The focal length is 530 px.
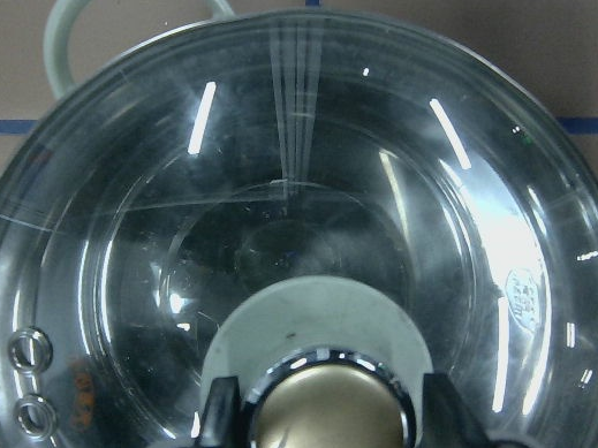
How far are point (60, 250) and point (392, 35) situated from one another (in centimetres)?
14.8

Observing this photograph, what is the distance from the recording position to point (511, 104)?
0.191 m

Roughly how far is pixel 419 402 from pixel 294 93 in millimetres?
125

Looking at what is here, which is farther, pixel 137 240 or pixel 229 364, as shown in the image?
pixel 137 240

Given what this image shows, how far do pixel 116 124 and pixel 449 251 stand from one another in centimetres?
16.5

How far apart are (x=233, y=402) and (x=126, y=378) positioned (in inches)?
5.54

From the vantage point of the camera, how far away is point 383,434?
0.137 metres

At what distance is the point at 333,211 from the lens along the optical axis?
0.920 ft

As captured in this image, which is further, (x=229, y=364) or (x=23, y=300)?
(x=23, y=300)

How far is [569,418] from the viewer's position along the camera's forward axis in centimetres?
20.6

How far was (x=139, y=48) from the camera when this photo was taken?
18.4cm

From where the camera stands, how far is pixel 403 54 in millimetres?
189

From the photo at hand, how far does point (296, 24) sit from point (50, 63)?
0.089 metres

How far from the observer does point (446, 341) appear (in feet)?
0.878

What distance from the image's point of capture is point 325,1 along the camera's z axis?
0.996 ft

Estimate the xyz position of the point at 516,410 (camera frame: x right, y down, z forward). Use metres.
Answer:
(0.090, 0.077, 0.223)

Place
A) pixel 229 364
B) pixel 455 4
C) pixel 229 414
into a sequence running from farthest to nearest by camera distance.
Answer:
pixel 455 4 → pixel 229 364 → pixel 229 414

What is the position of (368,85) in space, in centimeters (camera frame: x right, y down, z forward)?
(2.6, -5.3, 20.4)

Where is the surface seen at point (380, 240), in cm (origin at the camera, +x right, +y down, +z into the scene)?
(4.3, 0.8, 28.3)

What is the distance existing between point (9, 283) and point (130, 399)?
10.1 cm

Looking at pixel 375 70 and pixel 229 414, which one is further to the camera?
pixel 375 70

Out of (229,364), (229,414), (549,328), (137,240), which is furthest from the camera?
(137,240)

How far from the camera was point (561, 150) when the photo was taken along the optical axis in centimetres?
19.2
